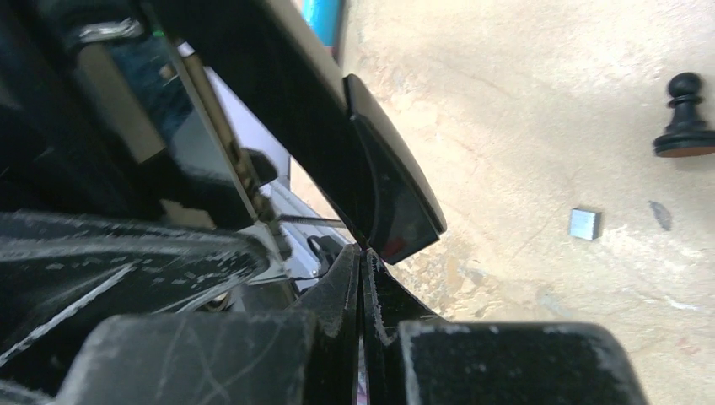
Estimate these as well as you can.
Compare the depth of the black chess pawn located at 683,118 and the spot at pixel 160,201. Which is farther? The black chess pawn located at 683,118.
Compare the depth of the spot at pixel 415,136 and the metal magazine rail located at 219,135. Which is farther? The spot at pixel 415,136.
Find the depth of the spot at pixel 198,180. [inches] 4.0 in.
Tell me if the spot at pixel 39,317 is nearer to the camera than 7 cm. No.
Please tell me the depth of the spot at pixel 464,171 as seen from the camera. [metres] 0.259 m.
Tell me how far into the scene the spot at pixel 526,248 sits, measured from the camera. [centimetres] 22.6 cm.
